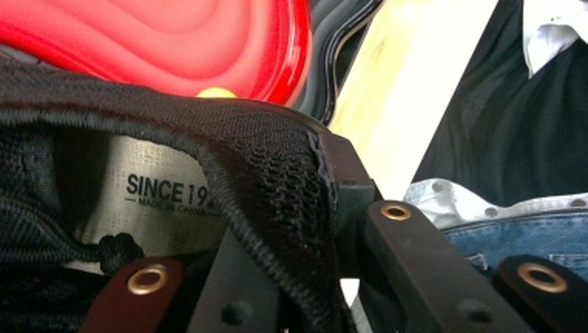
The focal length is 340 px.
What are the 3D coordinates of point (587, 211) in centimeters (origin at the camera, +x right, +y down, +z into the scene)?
(36.1, 5.6, 41.9)

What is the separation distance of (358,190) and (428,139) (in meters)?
0.444

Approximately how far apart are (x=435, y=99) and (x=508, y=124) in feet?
0.373

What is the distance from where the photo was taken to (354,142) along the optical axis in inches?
20.15

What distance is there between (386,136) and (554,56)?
249 mm

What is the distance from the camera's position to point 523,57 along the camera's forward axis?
497 mm

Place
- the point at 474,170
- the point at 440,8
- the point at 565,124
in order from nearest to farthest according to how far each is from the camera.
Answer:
the point at 565,124
the point at 440,8
the point at 474,170

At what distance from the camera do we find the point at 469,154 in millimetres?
540

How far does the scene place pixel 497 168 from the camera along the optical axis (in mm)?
499

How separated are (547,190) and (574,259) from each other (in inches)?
3.55

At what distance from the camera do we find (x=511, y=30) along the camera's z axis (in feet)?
1.687

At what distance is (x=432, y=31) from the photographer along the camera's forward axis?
0.484 meters

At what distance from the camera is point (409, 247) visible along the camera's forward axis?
68 millimetres

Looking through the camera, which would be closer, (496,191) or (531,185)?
(531,185)

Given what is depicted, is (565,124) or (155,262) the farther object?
(565,124)

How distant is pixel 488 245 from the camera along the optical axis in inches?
19.65

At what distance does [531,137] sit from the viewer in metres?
0.466

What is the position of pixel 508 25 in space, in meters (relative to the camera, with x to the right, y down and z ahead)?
(0.326, -0.215, 0.515)

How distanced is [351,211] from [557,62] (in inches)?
20.99

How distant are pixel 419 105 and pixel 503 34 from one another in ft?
0.599

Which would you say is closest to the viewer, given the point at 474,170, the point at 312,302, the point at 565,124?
the point at 312,302

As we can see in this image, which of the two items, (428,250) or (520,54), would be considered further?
(520,54)

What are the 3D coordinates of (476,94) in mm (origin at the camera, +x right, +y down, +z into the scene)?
(289, -114, 538)
